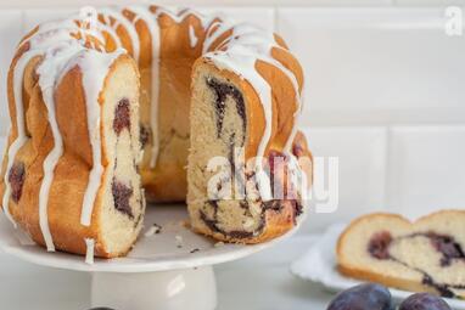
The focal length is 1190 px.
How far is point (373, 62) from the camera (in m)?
0.844
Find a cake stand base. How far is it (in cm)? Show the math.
Location: (158, 294)
Endpoints: (91, 292), (216, 297)
Span in pixels = √((216 - 91)² + (297 - 292)²) = 125 px
True span ≈ 7.5 cm
Depth = focal length · true span / span in pixels = 1190 · 7.5 / 125 = 71.4 cm
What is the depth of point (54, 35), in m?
0.710
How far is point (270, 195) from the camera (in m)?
0.712
